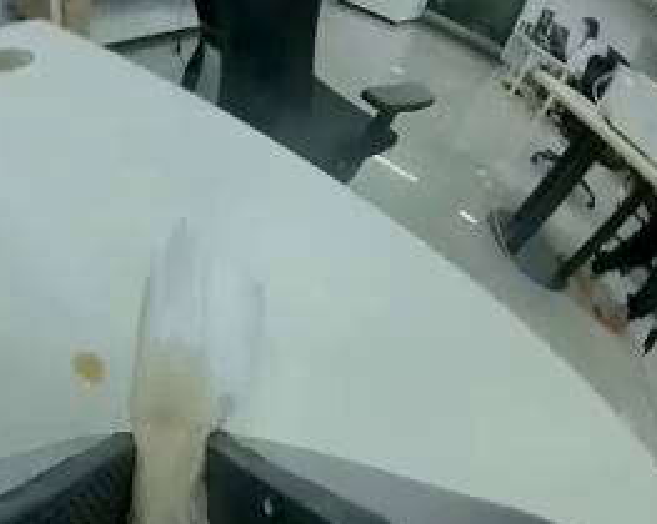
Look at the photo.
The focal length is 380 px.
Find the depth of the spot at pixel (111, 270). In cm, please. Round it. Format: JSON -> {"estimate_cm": 14}
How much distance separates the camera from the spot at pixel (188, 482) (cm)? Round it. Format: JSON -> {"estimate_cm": 10}
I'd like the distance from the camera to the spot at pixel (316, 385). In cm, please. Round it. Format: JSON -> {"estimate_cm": 15}
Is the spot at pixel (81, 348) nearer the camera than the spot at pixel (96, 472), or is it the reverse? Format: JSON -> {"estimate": "spot at pixel (96, 472)"}
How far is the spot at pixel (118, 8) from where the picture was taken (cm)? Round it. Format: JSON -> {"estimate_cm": 196}
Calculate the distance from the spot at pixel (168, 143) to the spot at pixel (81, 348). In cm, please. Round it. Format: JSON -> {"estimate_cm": 15}
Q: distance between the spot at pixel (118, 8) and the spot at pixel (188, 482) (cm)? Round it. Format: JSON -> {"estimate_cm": 285}
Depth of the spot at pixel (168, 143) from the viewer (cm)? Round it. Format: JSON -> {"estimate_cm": 21}
